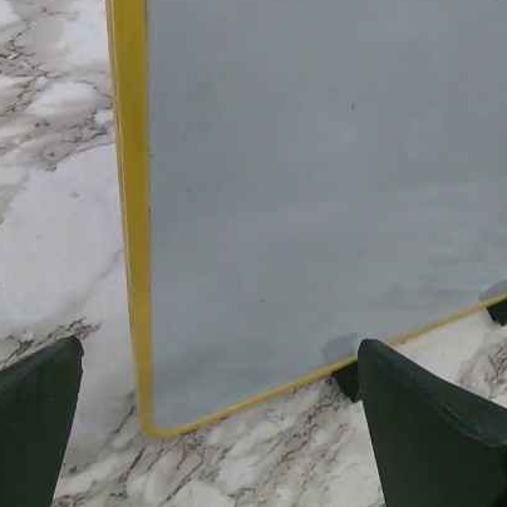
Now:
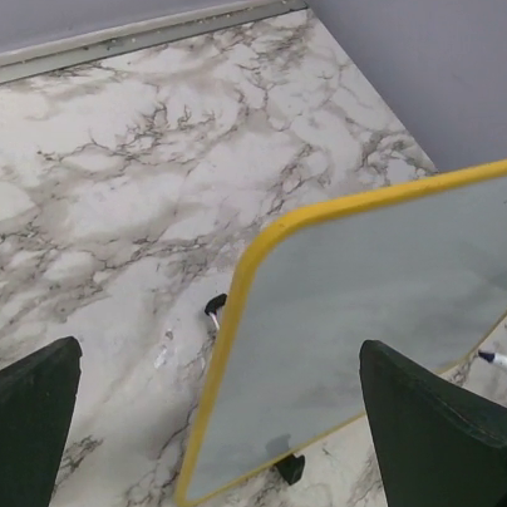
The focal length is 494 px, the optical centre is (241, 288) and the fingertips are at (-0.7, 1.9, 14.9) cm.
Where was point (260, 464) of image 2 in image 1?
[312, 372]
